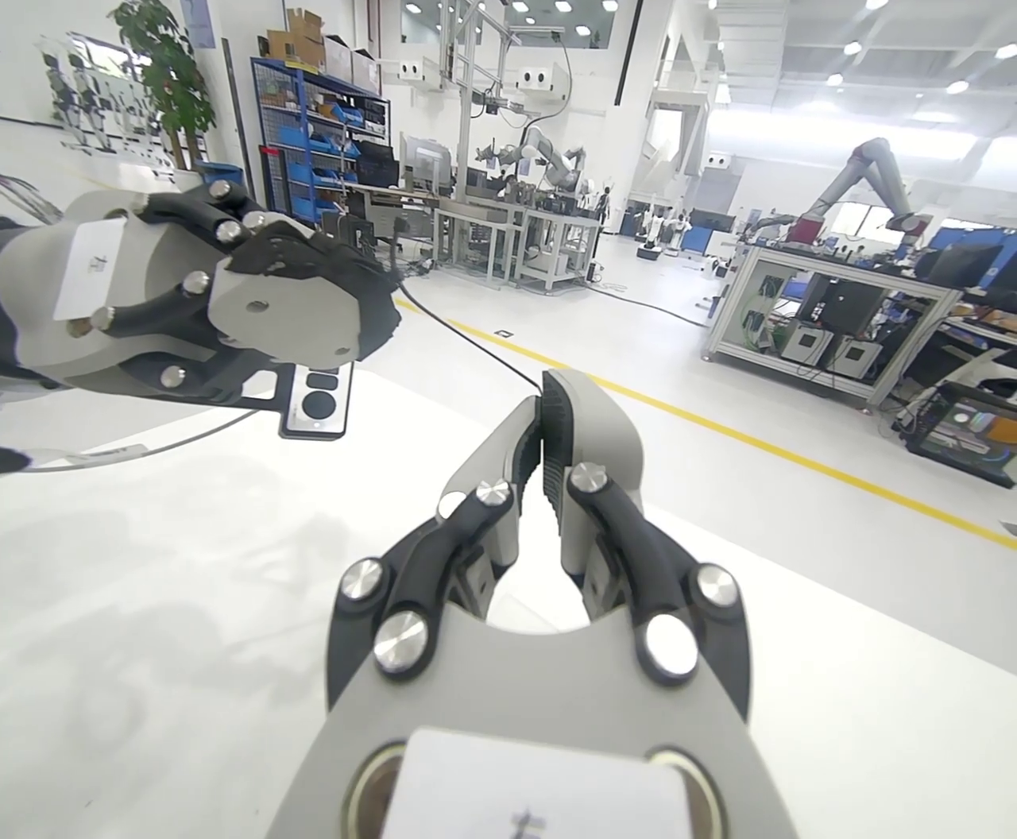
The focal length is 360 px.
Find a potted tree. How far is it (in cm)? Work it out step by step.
Pixel: (149, 30)
Edges: (147, 88), (196, 66)
Size in the image = √((196 − 147)² + (88 − 66)²) = 54 px
Physical size ≈ 53.0 cm
Distance from the camera = focal length × physical size / size in the image = 360 × 53.0 / 54 = 353.3 cm
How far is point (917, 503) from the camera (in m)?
1.777
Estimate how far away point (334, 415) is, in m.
0.225
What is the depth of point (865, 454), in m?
2.100
